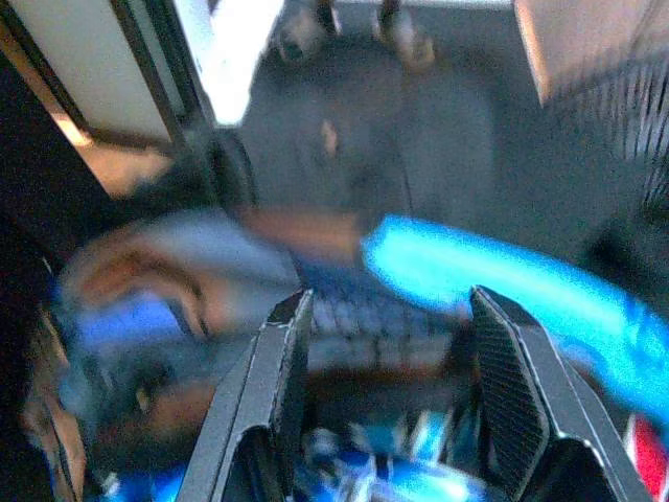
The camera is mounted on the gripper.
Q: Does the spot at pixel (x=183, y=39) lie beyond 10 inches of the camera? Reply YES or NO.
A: YES.
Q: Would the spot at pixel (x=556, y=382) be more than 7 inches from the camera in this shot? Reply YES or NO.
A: NO.
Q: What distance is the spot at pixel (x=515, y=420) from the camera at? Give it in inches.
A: 3.2 inches.
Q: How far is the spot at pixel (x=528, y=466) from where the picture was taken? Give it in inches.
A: 3.0 inches.
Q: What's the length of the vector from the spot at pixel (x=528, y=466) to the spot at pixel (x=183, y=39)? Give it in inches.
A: 40.5 inches.
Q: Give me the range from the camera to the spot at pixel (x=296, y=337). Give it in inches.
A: 3.5 inches.
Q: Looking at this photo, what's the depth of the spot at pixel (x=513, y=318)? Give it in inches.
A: 3.6 inches.
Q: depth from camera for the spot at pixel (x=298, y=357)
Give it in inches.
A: 3.5 inches.
